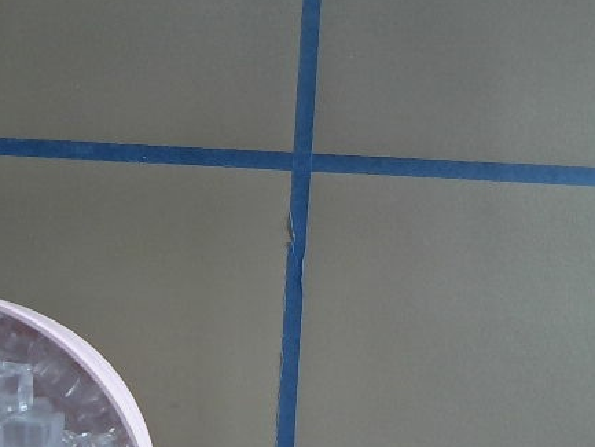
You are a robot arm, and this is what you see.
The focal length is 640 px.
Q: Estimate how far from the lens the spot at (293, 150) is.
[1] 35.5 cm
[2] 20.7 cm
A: [1]
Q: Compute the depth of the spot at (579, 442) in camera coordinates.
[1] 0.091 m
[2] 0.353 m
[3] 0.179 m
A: [2]
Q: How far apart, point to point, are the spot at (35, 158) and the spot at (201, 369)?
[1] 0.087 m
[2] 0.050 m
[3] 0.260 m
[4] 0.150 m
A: [4]
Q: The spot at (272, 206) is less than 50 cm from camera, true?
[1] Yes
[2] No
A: [1]
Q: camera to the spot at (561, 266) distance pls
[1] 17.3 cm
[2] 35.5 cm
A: [2]
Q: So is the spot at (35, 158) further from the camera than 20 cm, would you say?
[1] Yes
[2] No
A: [1]
